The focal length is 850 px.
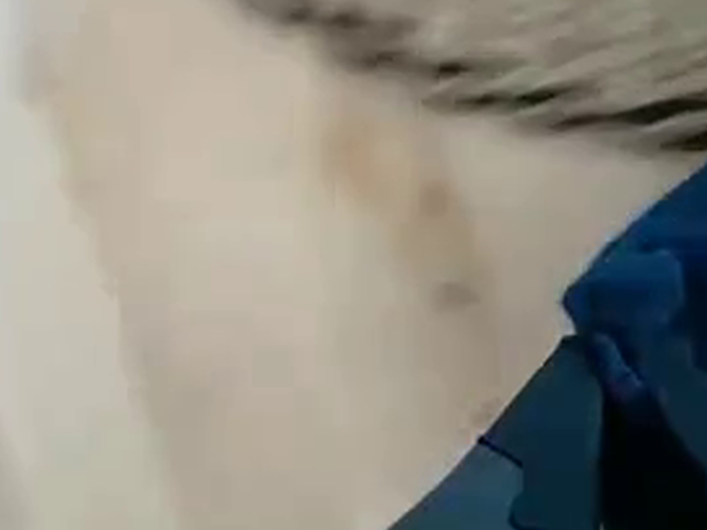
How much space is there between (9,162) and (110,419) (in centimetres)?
7.1

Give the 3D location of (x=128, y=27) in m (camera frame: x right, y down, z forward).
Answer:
(-0.053, -0.058, 0.218)

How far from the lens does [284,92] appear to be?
198 mm

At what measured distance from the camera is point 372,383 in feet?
0.63

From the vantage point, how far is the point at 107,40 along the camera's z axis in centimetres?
22.2

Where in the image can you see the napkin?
(627, 297)

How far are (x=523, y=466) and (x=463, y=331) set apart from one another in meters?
0.11

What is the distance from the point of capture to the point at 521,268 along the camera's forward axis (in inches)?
6.81

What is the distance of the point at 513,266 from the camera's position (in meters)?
0.17

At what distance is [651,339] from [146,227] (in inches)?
5.83

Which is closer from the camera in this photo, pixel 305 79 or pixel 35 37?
pixel 305 79

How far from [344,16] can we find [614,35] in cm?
6.0

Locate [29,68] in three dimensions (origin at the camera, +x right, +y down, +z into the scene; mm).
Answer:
(-80, -50, 234)

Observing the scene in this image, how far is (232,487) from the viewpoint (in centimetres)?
21.1

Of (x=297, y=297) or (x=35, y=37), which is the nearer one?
(x=297, y=297)

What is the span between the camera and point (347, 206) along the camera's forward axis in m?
0.19

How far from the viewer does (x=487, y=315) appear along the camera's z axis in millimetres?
177

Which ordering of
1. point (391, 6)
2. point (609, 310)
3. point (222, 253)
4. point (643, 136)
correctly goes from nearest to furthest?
1. point (609, 310)
2. point (643, 136)
3. point (391, 6)
4. point (222, 253)
